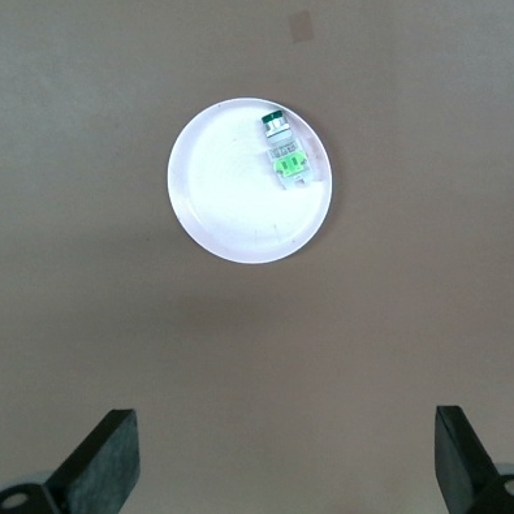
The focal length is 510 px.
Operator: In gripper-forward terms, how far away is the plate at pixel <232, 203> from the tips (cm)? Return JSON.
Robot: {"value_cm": 42.6}
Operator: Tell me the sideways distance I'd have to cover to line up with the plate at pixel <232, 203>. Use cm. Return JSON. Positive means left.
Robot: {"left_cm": 9.4}
